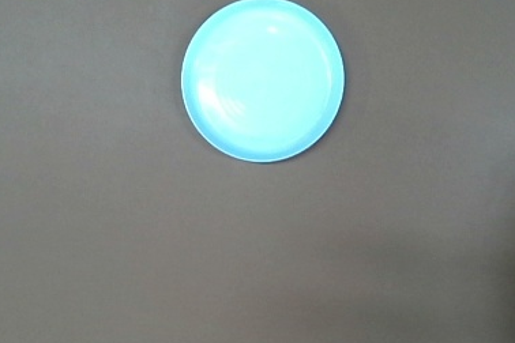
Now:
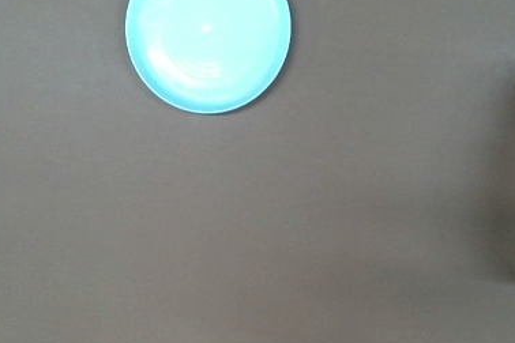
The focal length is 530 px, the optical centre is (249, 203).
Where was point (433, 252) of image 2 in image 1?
[457, 319]
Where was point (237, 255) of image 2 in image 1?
[264, 302]
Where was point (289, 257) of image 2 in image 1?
[315, 310]
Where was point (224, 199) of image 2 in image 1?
[257, 245]
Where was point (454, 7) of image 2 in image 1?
[499, 86]
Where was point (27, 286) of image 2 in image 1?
[49, 311]
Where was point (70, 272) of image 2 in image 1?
[94, 302]
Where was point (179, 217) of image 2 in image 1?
[210, 258]
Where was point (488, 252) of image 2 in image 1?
[510, 324]
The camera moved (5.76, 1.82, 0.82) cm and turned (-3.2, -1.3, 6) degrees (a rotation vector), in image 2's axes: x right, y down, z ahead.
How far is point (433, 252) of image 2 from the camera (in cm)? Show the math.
In image 1: (457, 319)
Lens distortion: small
Without the rotation = (457, 319) rotated by (3.2, 1.3, -6) degrees = (478, 266)
Disparity in x = 478 - 433 = 45 px
Pixels from centre = 478 - 249 = 229 px
Depth = (focal length * move right - pixels from centre * move ahead) / disparity = (530 * 5.76 - 229 * 0.82) / 45 = (3052.8 - 187.78) / 45 = 2865.02 / 45 = 63.7 cm
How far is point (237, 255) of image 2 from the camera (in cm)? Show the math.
In image 1: (264, 302)
Lens distortion: small
Without the rotation = (264, 302) rotated by (3.2, 1.3, -6) degrees = (284, 269)
Disparity in x = 284 - 237 = 47 px
Pixels from centre = 284 - 249 = 35 px
Depth = (focal length * move right - pixels from centre * move ahead) / disparity = (530 * 5.76 - 35 * 0.82) / 47 = (3052.8 - 28.7) / 47 = 3024.1 / 47 = 64.3 cm
